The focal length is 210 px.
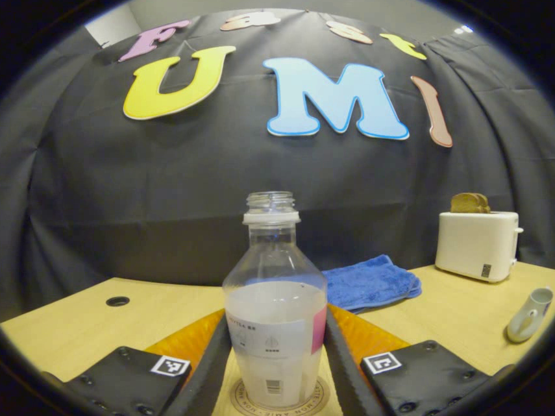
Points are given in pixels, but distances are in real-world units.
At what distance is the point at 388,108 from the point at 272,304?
61.3 centimetres

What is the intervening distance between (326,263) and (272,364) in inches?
16.07

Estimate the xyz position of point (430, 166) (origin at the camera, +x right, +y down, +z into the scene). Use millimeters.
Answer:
(447, -145, 478)

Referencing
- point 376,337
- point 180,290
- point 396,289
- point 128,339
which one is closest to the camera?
point 376,337

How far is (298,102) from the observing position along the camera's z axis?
1.456ft

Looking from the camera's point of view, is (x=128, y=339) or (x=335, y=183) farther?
(x=335, y=183)

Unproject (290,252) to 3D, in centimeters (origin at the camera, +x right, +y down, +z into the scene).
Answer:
(0.7, 2.6, 10.7)

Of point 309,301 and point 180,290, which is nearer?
point 309,301

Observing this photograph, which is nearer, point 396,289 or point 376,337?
point 376,337

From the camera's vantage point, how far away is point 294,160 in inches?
17.66

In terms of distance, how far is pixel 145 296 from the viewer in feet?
1.249

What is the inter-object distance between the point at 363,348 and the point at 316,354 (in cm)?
4.3

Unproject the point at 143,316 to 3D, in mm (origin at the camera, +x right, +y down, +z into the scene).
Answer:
(-258, 233, 285)

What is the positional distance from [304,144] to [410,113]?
0.384 meters

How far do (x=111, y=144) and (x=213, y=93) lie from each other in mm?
333

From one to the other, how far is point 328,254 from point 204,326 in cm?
40.8

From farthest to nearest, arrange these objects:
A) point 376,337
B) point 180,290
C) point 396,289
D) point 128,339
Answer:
point 180,290 → point 396,289 → point 128,339 → point 376,337

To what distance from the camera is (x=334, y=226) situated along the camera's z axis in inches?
18.18

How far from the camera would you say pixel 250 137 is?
44.5 centimetres

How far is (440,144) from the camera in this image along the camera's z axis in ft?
1.593

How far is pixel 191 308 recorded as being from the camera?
34.4 centimetres

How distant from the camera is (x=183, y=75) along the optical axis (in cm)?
45.1

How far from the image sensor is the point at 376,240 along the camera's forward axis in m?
0.472
